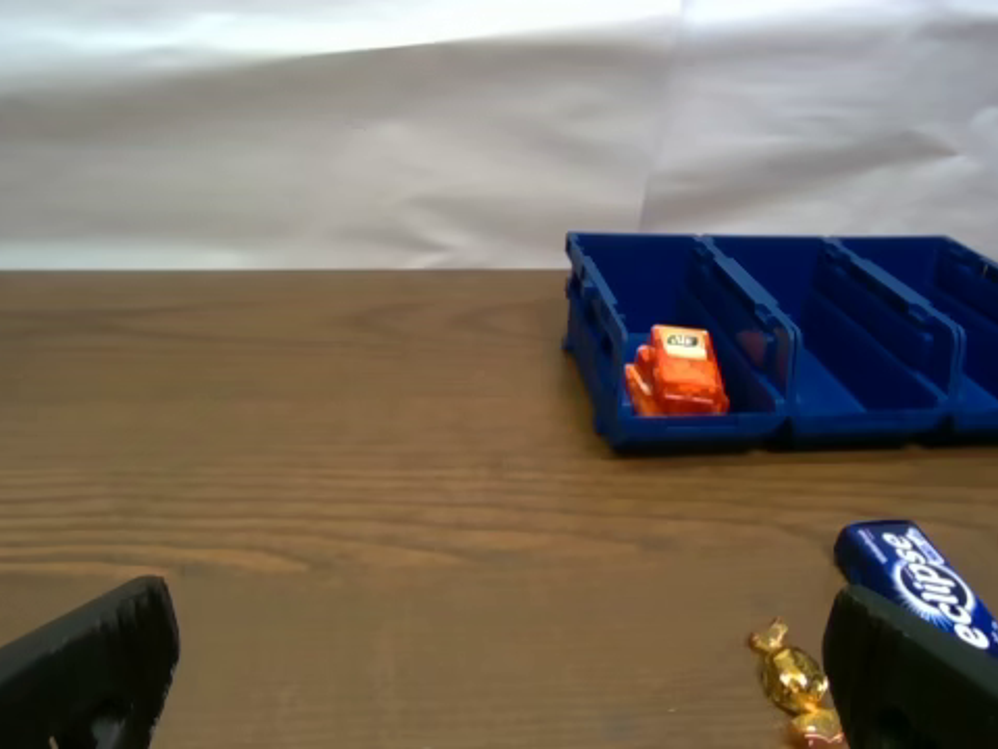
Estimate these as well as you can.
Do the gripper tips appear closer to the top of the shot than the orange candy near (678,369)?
no
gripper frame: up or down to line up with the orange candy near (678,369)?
down
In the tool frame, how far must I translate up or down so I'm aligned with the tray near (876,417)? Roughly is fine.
down by 0.12 metres
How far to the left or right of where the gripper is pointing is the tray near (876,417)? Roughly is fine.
right by 0.21 metres
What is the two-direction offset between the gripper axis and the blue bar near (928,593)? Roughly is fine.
right by 0.18 metres, then down by 0.14 metres
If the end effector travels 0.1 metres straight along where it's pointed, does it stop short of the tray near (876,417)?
yes
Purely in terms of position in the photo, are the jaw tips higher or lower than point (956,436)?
lower
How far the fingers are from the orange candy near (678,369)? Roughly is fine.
roughly 0.32 metres
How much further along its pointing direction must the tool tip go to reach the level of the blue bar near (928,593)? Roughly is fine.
roughly 0.15 metres
